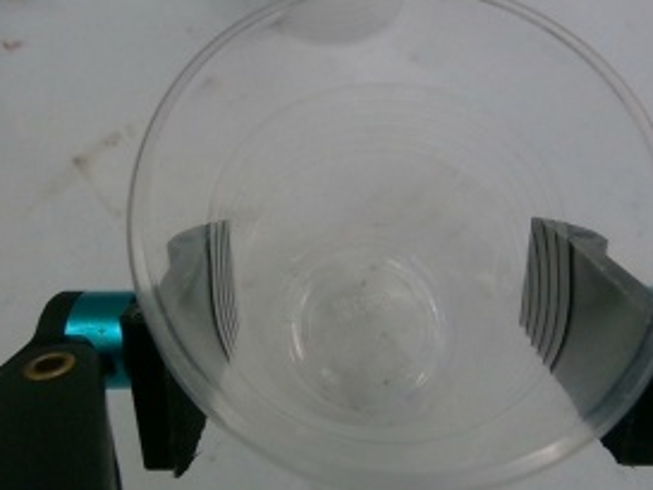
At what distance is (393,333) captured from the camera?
145 mm

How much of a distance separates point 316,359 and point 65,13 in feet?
0.799

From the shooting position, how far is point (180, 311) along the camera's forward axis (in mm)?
83

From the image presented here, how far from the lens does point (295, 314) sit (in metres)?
0.149

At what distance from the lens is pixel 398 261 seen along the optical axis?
0.153 m

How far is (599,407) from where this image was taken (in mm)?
74

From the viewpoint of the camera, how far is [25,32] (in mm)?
267

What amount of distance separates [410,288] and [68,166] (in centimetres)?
16.5

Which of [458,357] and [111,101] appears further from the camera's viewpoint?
[111,101]

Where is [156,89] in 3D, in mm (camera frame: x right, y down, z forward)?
(-81, -74, 245)

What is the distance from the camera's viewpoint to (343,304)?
0.495 ft

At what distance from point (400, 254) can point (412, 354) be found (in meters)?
0.030

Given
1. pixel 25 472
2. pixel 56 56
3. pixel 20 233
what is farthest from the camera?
pixel 56 56

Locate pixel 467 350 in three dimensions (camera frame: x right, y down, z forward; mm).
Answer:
(36, 27, 132)

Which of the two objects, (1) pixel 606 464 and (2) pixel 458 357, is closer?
(2) pixel 458 357

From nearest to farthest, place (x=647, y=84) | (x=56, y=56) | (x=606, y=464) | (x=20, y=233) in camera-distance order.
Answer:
(x=606, y=464), (x=20, y=233), (x=647, y=84), (x=56, y=56)

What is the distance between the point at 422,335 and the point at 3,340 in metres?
0.156

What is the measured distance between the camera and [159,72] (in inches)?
9.84

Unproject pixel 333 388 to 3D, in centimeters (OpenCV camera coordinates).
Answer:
(0.2, 3.8, 13.7)

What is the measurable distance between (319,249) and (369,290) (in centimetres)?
1.9

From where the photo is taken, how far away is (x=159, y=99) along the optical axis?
0.243m

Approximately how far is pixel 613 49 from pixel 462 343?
0.626 ft

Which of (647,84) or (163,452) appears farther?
(647,84)
